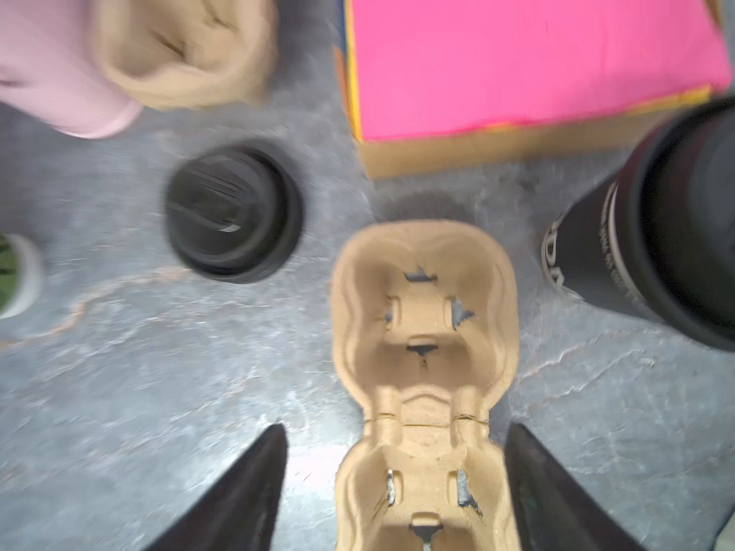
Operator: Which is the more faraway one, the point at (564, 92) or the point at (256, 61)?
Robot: point at (256, 61)
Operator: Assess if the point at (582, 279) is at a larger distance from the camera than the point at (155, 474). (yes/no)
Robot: no
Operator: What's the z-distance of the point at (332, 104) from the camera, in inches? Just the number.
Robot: 9.4
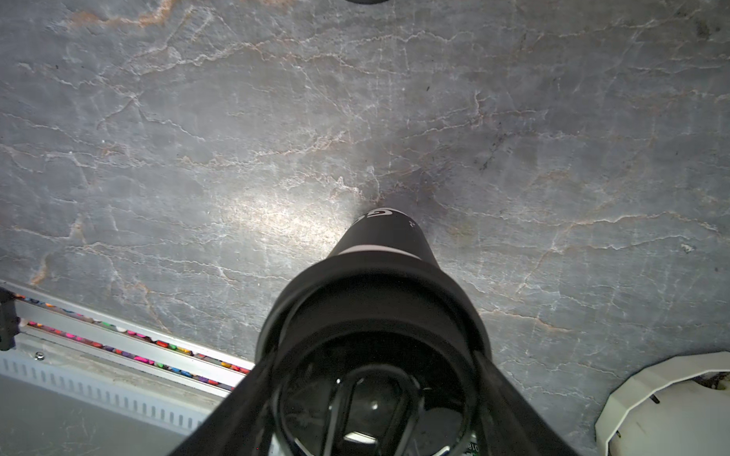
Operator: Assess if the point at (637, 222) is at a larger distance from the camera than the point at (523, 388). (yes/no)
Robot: no
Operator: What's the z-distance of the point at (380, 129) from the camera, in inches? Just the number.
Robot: 7.5
